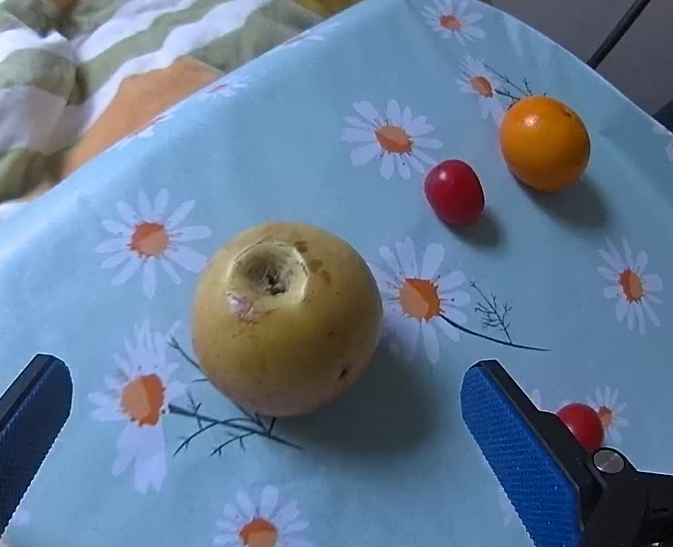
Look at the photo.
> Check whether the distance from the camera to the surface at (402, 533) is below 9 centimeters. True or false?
False
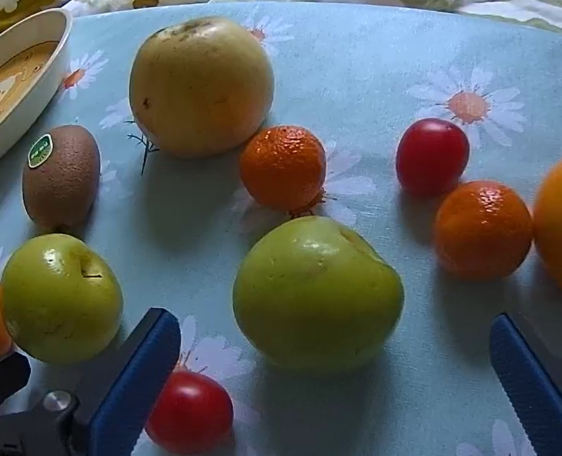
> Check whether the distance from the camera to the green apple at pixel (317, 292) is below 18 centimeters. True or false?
True
